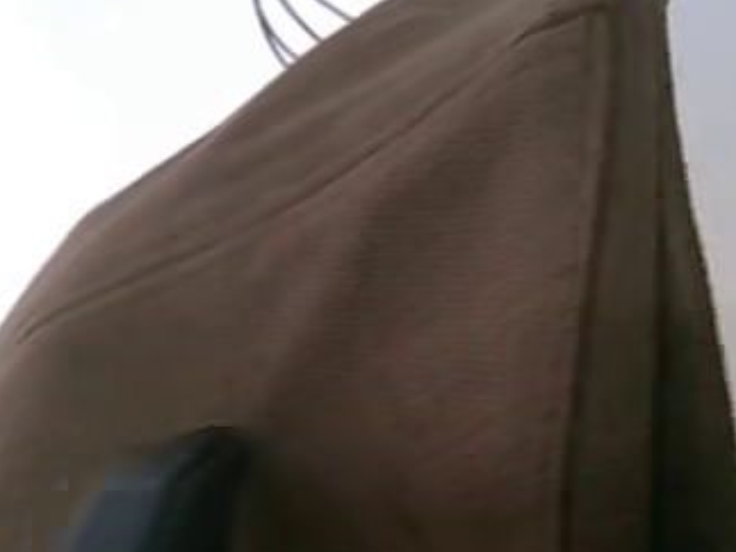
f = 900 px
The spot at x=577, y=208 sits 7.7 centimetres from the camera.
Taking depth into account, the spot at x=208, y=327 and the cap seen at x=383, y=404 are 3.2 centimetres apart.
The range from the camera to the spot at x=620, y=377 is 7.3 centimetres.
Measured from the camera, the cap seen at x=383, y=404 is 8.9 centimetres away.
